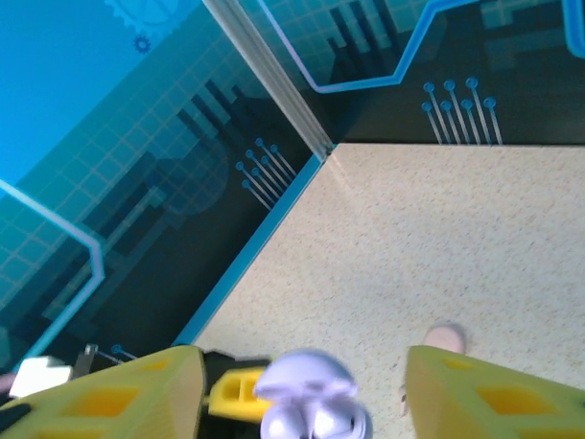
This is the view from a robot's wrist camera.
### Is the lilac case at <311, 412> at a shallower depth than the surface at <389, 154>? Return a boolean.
True

